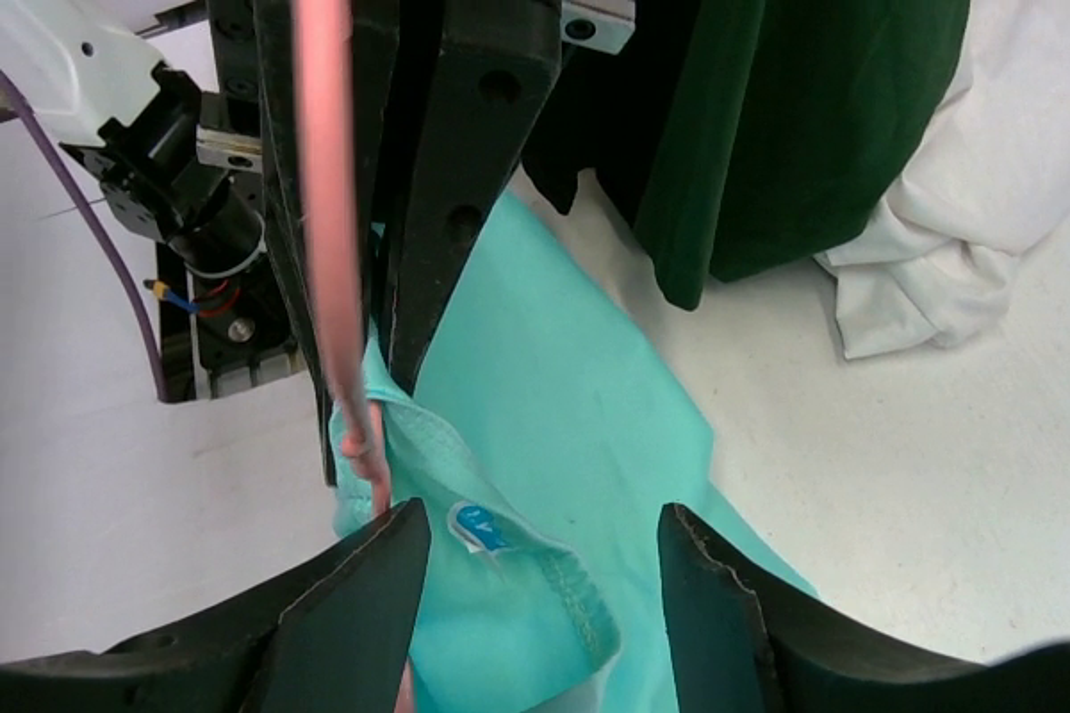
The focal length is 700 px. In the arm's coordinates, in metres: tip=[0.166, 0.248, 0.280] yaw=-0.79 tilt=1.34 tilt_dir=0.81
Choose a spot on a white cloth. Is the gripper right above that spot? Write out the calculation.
White cloth: pixel (1012, 147)
Going straight down, the gripper lands at: (575, 595)
Error right in the picture ≈ 0.248 m
Error up in the picture ≈ 0.288 m
Picture right, in the arm's axes = (cos(yaw), sin(yaw)) = (cos(-0.79), sin(-0.79)) = (0.704, -0.710)
Picture up, in the arm's axes = (-sin(yaw), cos(yaw)) = (0.710, 0.704)
Move = error right * picture right + error up * picture up = 0.248 * (0.704, -0.710) + 0.288 * (0.710, 0.704) = (0.379, 0.027) m
Goal = tip + move = (0.166, 0.248) + (0.379, 0.027) = (0.545, 0.275) m
Distance to move = sqrt(0.379^2 + 0.027^2) = 0.380 m
Lined up (within 0.02 m)? 0.380 >= 0.02, so no
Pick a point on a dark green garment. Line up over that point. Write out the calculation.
Dark green garment: pixel (746, 132)
Going straight down, the gripper lands at: (575, 595)
Error right in the picture ≈ 0.079 m
Error up in the picture ≈ 0.234 m
Picture right, in the arm's axes = (cos(yaw), sin(yaw)) = (cos(-0.79), sin(-0.79)) = (0.704, -0.710)
Picture up, in the arm's axes = (-sin(yaw), cos(yaw)) = (0.710, 0.704)
Move = error right * picture right + error up * picture up = 0.079 * (0.704, -0.710) + 0.234 * (0.710, 0.704) = (0.222, 0.109) m
Goal = tip + move = (0.166, 0.248) + (0.222, 0.109) = (0.388, 0.357) m
Distance to move = sqrt(0.222^2 + 0.109^2) = 0.247 m
Lined up already (within 0.02 m)? 0.247 >= 0.02, so no
